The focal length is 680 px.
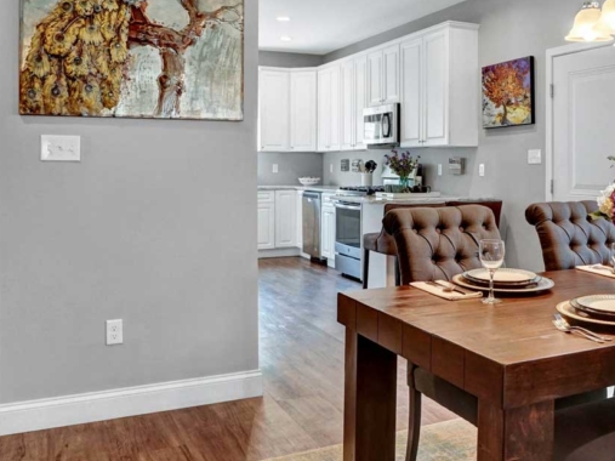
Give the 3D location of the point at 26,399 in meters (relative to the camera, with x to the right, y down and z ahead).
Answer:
(-1.15, 0.70, 3.14)

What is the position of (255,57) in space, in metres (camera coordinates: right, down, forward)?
(-0.24, -0.84, 3.33)

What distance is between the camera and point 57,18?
2987 mm

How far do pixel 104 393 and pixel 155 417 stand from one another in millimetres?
246

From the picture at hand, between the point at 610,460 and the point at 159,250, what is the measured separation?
88.0 inches

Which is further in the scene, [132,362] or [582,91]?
[582,91]

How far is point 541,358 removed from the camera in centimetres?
139

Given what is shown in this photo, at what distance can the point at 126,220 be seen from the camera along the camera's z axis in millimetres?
3198

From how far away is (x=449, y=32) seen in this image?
5.61 meters

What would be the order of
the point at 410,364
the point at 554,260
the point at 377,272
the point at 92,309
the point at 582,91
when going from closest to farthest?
the point at 410,364 → the point at 554,260 → the point at 92,309 → the point at 582,91 → the point at 377,272

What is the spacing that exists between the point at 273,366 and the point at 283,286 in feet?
7.70

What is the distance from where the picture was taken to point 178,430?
3.07m

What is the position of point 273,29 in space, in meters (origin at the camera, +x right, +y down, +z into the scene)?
(-0.33, -2.11, 7.15)

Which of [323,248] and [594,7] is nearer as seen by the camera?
[594,7]

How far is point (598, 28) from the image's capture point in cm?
221

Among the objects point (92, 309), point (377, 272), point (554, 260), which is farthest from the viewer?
point (377, 272)

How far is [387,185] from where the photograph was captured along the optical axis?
6987 millimetres

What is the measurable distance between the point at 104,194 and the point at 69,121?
343 mm

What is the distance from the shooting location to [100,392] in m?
3.23

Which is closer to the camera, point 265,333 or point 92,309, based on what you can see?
point 92,309

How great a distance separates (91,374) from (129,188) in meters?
0.83

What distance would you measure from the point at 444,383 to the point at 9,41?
7.33 feet

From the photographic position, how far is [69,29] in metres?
3.01
